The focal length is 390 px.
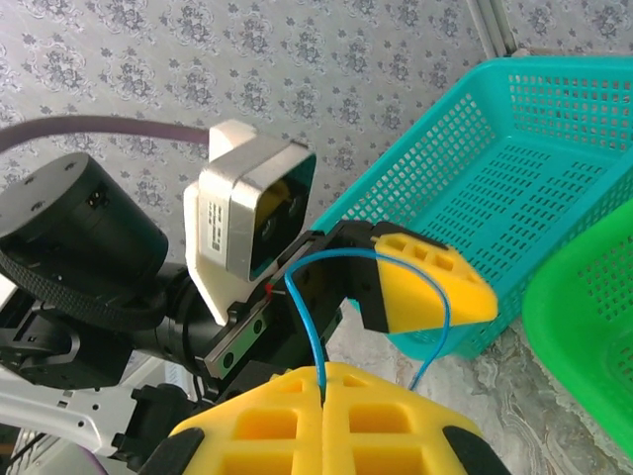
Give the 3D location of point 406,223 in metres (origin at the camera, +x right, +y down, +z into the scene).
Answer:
(0.124, -0.021, 0.542)

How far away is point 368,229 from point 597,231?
8.05 inches

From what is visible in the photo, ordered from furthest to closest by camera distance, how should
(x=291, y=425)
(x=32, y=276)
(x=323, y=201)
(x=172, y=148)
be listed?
(x=323, y=201)
(x=172, y=148)
(x=32, y=276)
(x=291, y=425)

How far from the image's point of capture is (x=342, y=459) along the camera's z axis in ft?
0.183

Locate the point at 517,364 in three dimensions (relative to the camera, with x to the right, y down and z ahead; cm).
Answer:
(18.8, 11.9, 36.1)

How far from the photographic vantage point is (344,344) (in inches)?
19.50

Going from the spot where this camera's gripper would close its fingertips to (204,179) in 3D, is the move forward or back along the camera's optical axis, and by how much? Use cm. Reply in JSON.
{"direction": "forward", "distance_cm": 3.5}

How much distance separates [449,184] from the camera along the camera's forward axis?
1.785ft

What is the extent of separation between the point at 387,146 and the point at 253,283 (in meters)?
0.622

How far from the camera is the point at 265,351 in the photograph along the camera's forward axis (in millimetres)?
169

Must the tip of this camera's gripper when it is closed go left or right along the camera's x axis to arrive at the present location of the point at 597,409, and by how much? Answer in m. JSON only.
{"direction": "right", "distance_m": 0.167}

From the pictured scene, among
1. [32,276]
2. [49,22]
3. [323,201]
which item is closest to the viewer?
[32,276]

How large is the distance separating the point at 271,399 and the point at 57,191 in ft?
0.466

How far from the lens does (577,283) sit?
0.978 ft

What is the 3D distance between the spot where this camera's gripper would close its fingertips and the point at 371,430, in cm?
2.3

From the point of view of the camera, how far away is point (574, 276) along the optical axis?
295 millimetres

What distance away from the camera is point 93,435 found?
15.16 inches

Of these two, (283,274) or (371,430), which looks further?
(283,274)

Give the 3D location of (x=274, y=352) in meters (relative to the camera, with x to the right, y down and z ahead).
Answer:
(-0.019, 0.050, 0.167)

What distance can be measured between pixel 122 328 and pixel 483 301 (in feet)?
0.564

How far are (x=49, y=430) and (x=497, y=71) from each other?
64.9cm

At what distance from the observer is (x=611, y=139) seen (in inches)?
16.24

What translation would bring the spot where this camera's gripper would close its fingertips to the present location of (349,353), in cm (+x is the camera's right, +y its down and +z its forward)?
(3.9, 10.9, 38.9)

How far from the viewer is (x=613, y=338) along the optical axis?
32.2cm

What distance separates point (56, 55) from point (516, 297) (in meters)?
0.623

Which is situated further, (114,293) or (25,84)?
(25,84)

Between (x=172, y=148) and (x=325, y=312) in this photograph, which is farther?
(x=172, y=148)
